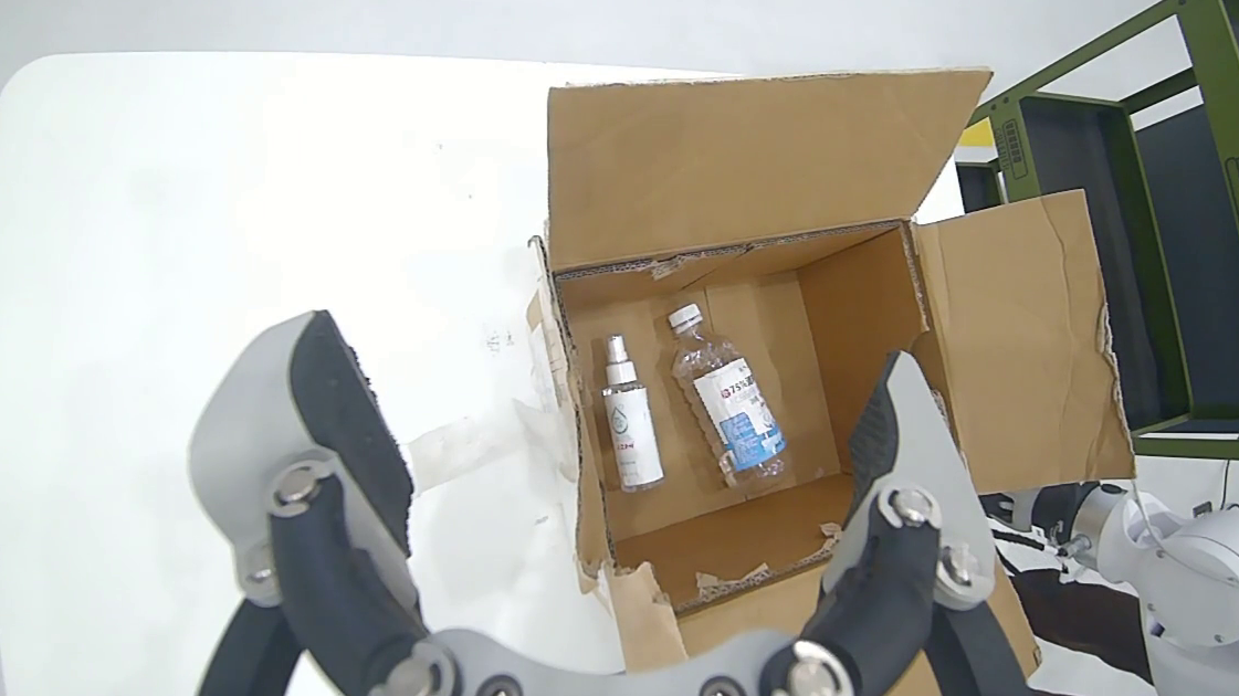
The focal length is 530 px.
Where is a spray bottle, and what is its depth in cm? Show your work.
Position in the image: (629, 429)
Edges: (613, 335), (644, 489)
Span in the image = sqrt((644 - 613)**2 + (489 - 335)**2) = 157 px
Actual span ~ 14.0 cm
Distance = focal length * actual span / span in the image = 530 * 14.0 / 157 = 47.3 cm
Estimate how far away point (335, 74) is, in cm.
47.7
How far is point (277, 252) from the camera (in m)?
0.447
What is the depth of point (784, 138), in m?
0.325
